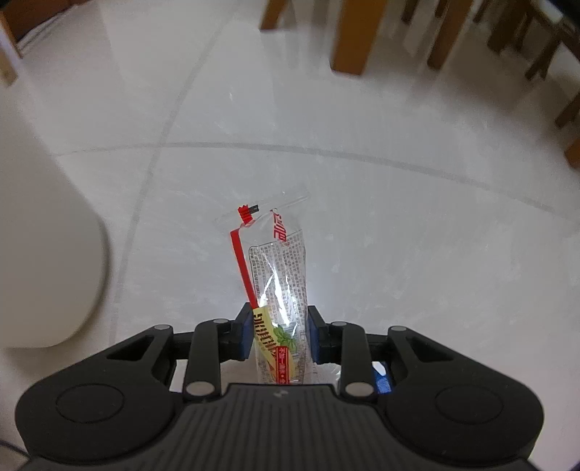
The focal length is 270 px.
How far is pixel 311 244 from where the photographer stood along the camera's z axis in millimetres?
306

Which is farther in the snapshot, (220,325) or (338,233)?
(338,233)

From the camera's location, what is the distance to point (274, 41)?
1.522 ft

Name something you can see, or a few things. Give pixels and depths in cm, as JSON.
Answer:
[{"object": "pale tiled floor", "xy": [417, 217], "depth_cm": 33.0}]

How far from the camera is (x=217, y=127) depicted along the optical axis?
1.179ft

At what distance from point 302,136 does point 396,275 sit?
0.227m

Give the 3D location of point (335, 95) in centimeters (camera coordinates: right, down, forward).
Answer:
(8.2, -26.1, 40.0)

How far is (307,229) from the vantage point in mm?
311

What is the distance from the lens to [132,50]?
0.448 m

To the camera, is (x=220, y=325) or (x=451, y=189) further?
(x=451, y=189)

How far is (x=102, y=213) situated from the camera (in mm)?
302

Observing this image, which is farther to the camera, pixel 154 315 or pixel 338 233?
pixel 338 233

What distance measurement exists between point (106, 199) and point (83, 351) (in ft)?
0.669

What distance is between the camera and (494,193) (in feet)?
1.191

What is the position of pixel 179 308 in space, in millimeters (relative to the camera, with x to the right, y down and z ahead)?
(-115, 63, 272)

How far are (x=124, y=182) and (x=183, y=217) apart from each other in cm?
11.5

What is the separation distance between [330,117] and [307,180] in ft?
0.432

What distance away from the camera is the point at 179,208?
0.311m
